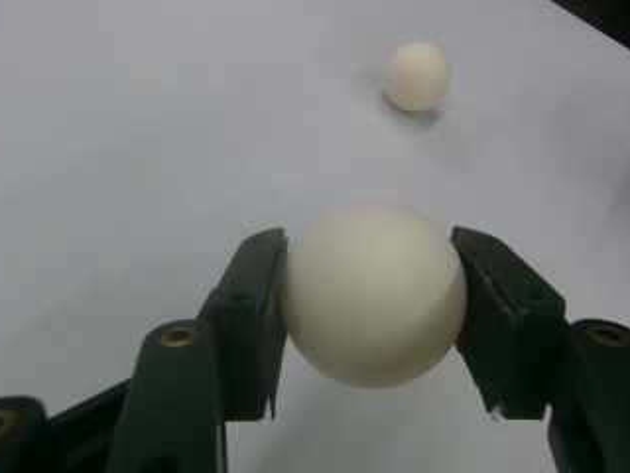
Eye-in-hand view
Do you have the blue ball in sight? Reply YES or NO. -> NO.
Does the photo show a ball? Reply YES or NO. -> YES.
